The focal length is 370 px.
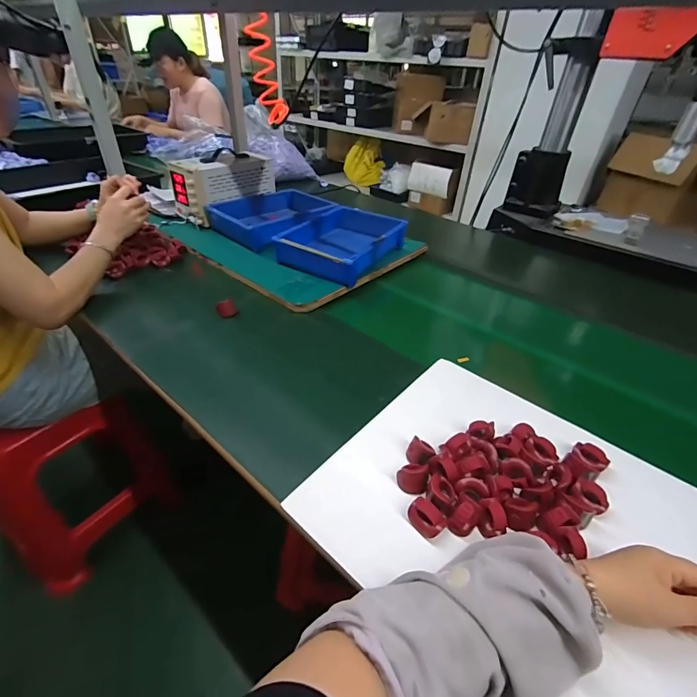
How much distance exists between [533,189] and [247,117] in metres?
1.10

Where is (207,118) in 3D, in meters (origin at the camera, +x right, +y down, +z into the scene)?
(-0.736, -1.199, 1.920)

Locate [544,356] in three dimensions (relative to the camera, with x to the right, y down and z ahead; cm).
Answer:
(68.7, 2.8, 129.2)

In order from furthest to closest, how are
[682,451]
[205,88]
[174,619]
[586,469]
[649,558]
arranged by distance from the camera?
[205,88], [174,619], [682,451], [586,469], [649,558]

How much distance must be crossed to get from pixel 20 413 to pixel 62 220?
18.01 inches

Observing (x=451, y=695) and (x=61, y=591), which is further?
(x=61, y=591)

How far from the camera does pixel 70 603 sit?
31.87 inches

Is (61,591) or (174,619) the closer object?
(61,591)

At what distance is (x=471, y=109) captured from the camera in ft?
7.87

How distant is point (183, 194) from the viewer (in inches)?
38.66

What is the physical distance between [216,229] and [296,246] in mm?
323

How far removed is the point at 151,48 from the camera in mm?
1723

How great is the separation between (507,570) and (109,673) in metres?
0.94

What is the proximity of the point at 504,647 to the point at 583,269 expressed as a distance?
1.07 metres

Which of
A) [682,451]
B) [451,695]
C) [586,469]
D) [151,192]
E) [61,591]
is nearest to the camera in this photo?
[451,695]

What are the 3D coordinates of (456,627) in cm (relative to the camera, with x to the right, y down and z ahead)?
(8.3, 21.6, 28.5)

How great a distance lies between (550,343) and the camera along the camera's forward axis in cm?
126.1

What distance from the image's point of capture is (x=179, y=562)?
0.96 meters

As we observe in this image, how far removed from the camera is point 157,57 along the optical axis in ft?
5.70

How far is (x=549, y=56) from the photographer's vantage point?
39.78 inches

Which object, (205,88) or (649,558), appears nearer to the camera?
(649,558)

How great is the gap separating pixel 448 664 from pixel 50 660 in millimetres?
914

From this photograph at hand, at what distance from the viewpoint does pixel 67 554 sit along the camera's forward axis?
2.755 feet
